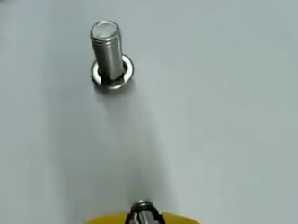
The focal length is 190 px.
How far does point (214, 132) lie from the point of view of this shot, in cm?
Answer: It's 16.3 centimetres away.
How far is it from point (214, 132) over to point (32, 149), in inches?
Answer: Approximately 6.4 inches.
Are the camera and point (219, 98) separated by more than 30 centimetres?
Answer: Nope
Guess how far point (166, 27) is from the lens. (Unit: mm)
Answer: Estimated at 197 millimetres.
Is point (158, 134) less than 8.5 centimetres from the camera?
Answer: Nope
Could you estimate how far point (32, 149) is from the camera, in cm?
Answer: I'd say 14.3 centimetres.
